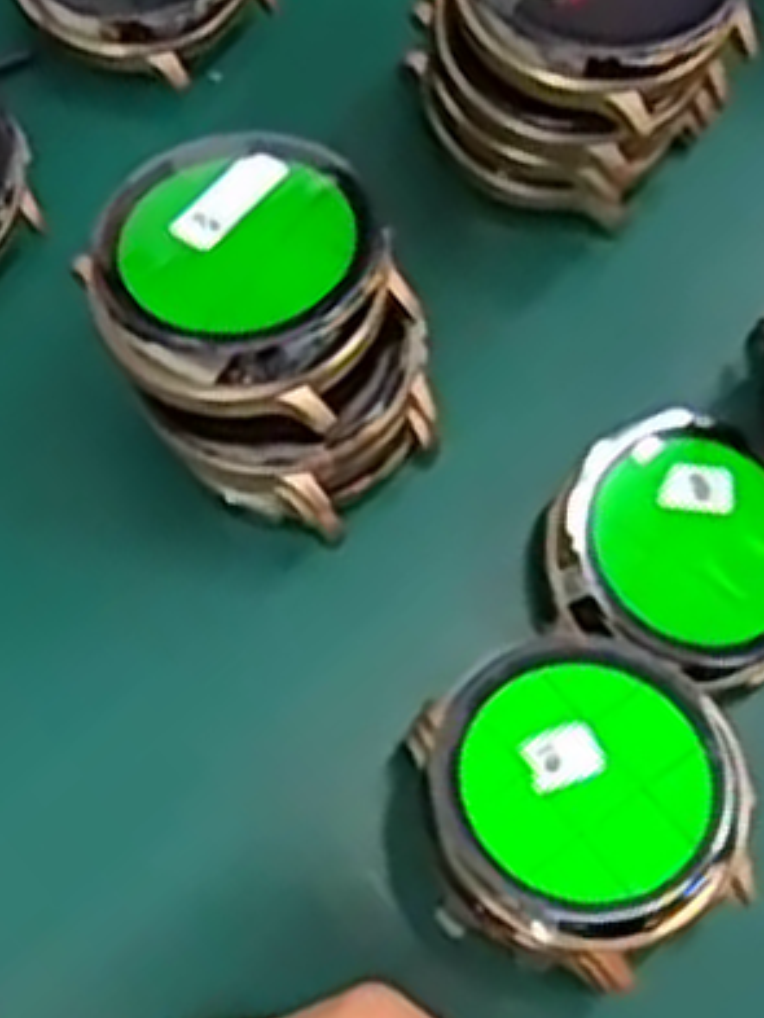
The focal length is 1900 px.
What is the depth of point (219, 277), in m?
0.277
